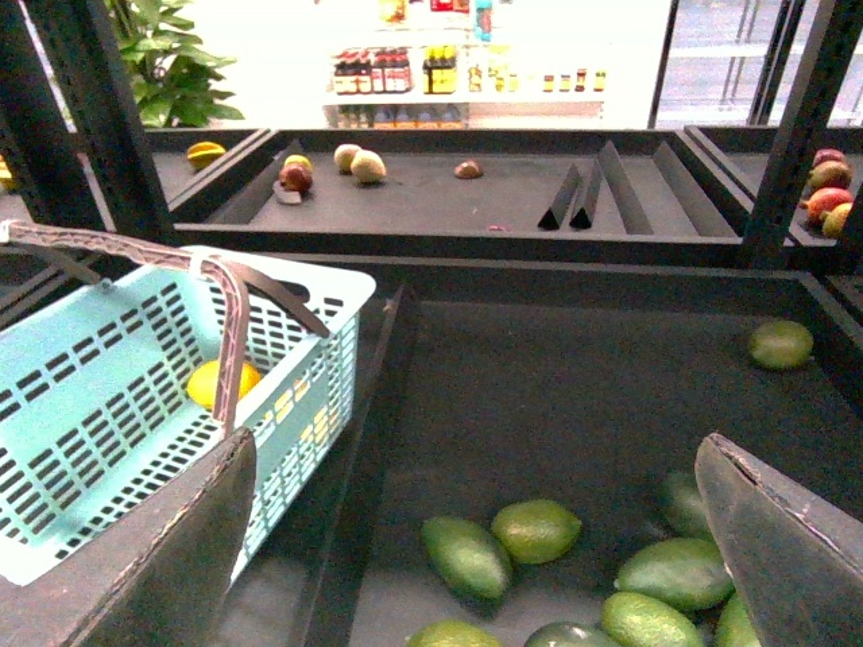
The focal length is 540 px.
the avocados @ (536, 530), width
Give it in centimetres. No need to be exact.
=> Somewhere near 7 cm.
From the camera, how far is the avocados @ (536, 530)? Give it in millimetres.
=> Maybe 506 mm.
